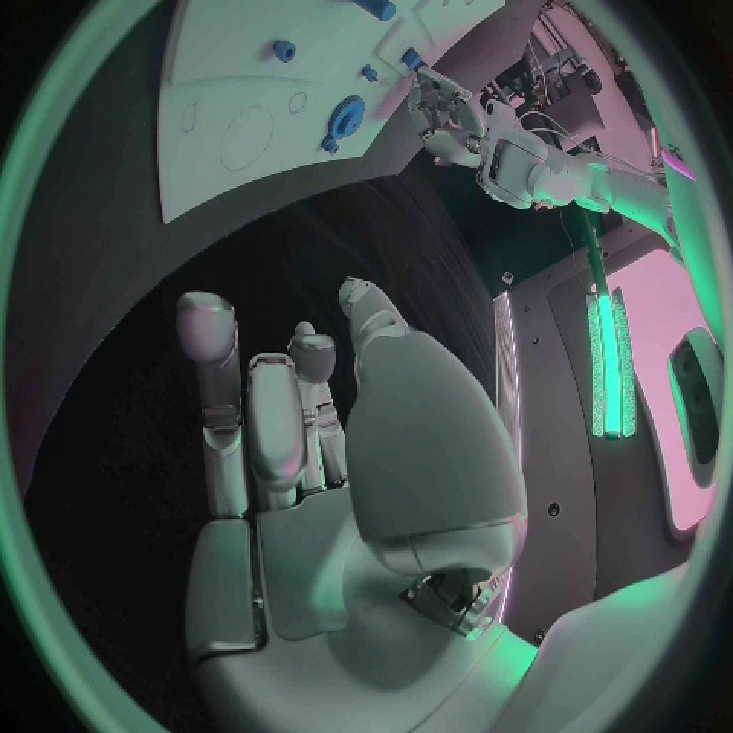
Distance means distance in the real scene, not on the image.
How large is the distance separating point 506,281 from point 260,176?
3.43 m

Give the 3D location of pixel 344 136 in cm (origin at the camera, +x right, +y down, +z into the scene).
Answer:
(-2.4, -27.1, 23.1)

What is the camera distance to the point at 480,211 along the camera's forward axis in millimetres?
2175

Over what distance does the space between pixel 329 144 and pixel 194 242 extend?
211 mm

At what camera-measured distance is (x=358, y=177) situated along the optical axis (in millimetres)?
460

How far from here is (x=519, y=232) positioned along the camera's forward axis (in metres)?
2.15

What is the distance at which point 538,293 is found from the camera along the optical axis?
2107mm

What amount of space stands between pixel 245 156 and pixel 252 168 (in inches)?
1.01

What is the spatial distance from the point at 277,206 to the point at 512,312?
3069 mm

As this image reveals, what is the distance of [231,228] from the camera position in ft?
0.78

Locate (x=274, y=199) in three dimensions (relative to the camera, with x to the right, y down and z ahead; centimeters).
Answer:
(-13.8, -21.4, 27.1)

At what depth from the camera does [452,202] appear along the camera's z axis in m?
2.21

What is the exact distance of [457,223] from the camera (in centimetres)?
234.3

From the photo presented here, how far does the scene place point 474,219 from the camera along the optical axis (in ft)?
7.39

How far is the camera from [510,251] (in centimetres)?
232.2

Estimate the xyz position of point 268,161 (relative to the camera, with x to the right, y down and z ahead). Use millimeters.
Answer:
(-111, -198, 186)
